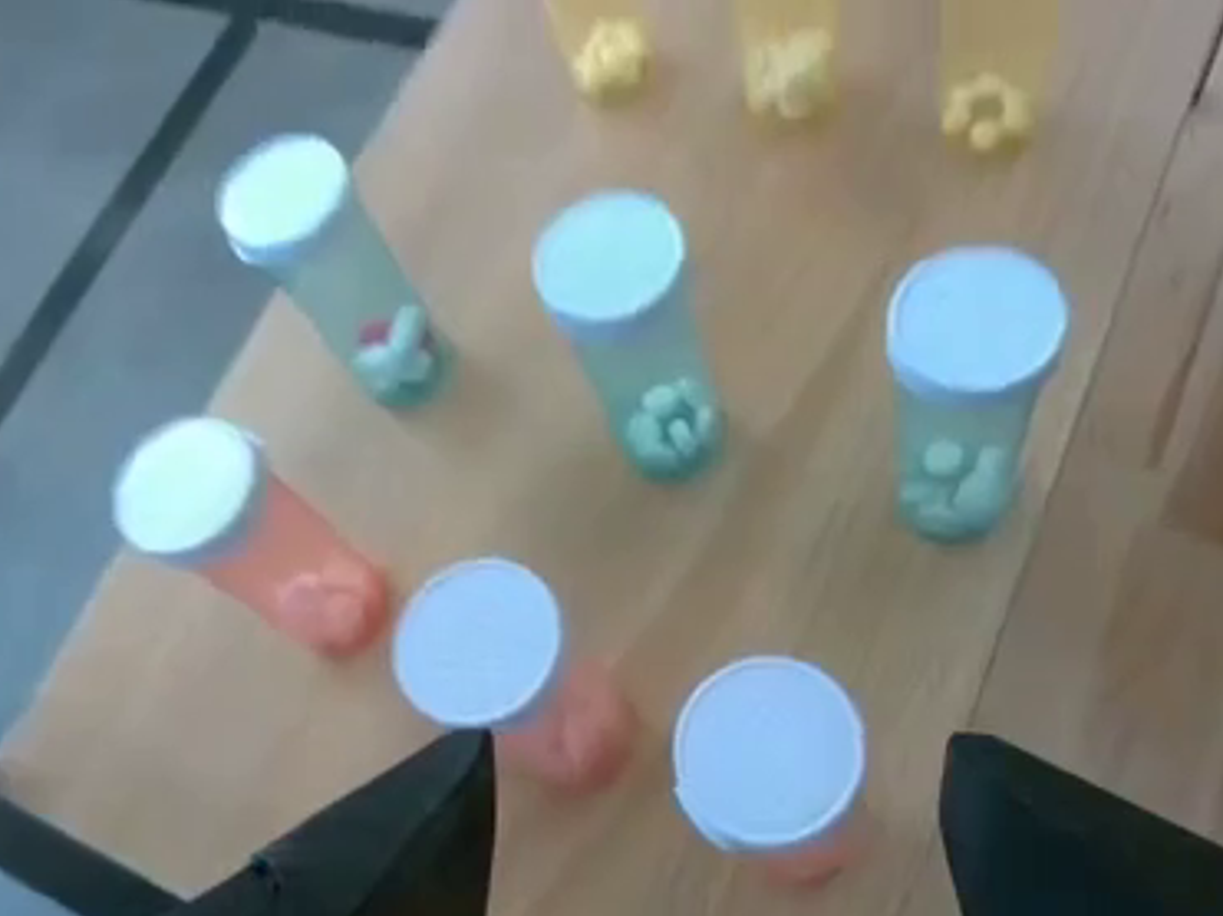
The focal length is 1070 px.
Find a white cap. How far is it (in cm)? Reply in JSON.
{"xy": [773, 726], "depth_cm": 14.6}
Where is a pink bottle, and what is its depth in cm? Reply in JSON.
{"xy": [215, 518], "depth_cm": 17.9}
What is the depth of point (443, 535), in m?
0.238
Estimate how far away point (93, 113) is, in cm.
183.7
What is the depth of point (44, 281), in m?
1.719
